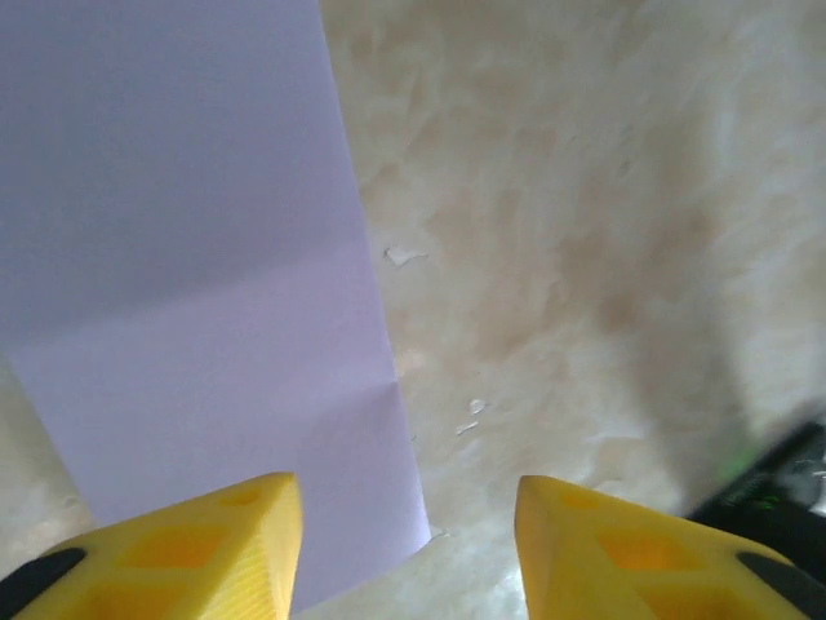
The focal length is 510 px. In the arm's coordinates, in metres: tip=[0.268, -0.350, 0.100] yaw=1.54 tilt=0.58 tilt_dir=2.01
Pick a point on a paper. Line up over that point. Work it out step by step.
Paper: pixel (194, 335)
Going straight down, the gripper lands at: (276, 373)
Gap right in the picture: about -0.025 m
Gap up in the picture: about 0.016 m
Picture right, in the arm's axes = (cos(yaw), sin(yaw)) = (cos(1.54), sin(1.54)) = (0.031, 1.000)
Picture up, in the arm's axes = (-sin(yaw), cos(yaw)) = (-1.000, 0.031)
Move = gap right * picture right + gap up * picture up = -0.025 * (0.031, 1.000) + 0.016 * (-1.000, 0.031) = (-0.017, -0.025) m
New position = tip + move = (0.268, -0.350) + (-0.017, -0.025) = (0.251, -0.375) m
Length of the move = sqrt((-0.017)^2 + (-0.025)^2) = 0.030 m
Lined up before moving (within 0.02 m)? 0.030 >= 0.02, so no
